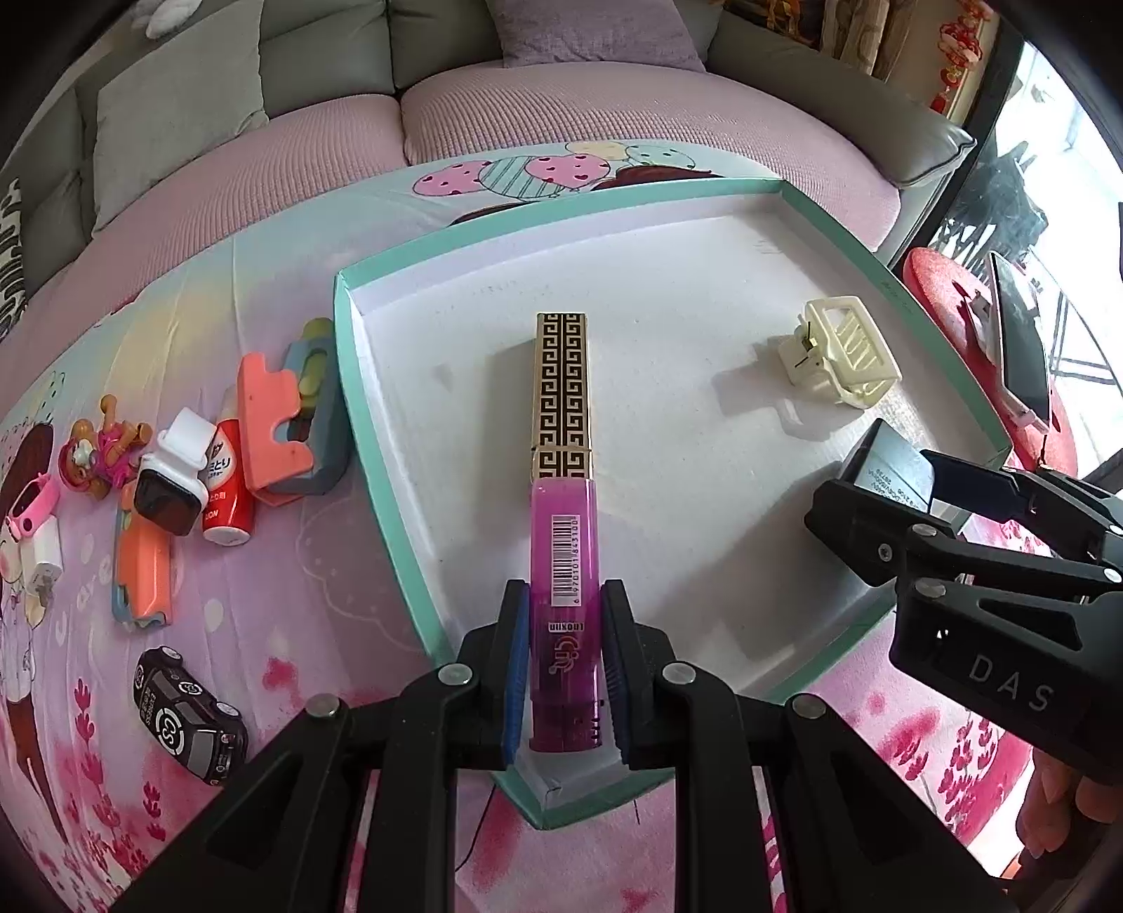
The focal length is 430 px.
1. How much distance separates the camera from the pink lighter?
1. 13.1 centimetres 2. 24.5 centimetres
1
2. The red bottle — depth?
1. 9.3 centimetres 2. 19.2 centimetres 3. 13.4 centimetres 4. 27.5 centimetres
3
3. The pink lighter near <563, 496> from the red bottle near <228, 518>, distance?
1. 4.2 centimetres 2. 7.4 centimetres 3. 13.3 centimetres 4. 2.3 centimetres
3
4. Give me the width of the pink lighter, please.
1.9 centimetres
